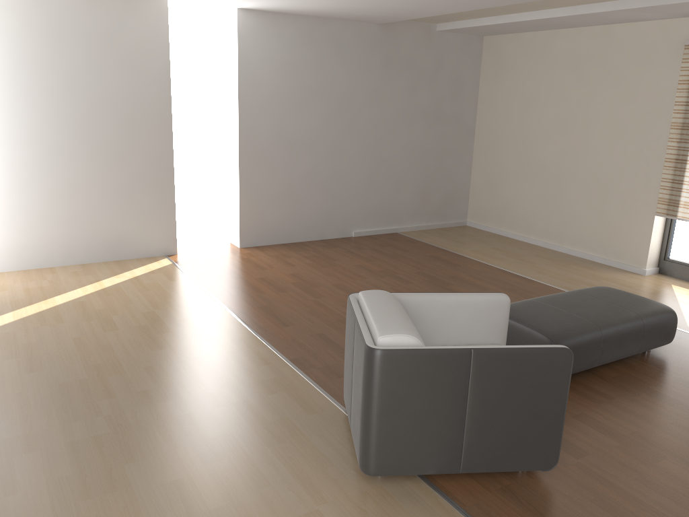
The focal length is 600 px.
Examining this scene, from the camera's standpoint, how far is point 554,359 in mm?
2581

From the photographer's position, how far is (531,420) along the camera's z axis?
2.64m

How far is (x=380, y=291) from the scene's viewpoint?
3.10m

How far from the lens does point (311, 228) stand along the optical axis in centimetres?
712

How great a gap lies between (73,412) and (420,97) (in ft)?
18.7

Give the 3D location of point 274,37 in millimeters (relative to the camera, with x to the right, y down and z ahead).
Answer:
(-738, -2343, 6325)

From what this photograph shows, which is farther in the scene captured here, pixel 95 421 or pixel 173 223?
pixel 173 223

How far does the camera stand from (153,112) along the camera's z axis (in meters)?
5.87

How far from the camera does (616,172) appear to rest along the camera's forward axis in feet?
20.9

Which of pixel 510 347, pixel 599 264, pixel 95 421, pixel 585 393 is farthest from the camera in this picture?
pixel 599 264

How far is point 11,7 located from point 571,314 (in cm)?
512

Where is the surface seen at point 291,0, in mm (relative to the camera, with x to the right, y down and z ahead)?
(-483, -2358, 5453)

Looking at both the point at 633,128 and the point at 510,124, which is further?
the point at 510,124

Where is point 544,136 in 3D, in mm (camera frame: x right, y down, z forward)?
(2388, -1457, 7118)

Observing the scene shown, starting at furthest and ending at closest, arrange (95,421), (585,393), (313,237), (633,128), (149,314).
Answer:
1. (313,237)
2. (633,128)
3. (149,314)
4. (585,393)
5. (95,421)

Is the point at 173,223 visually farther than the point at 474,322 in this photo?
Yes

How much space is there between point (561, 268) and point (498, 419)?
4.12 meters

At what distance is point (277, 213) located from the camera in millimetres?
6840

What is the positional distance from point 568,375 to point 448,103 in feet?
18.8

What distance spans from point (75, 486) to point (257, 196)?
441 cm

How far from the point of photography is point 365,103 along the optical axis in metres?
7.10

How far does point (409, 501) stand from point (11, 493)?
5.55 ft

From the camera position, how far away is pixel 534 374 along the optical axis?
8.49 ft
